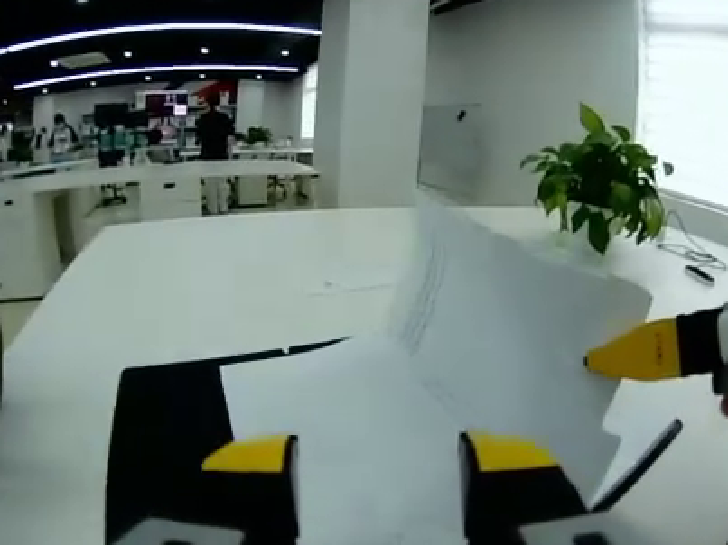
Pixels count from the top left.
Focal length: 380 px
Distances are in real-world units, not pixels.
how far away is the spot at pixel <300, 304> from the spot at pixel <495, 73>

about 3.40 m

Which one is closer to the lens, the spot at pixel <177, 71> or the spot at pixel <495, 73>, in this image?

the spot at pixel <495, 73>

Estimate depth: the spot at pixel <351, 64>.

about 2.59 m

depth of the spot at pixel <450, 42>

about 3.53 m

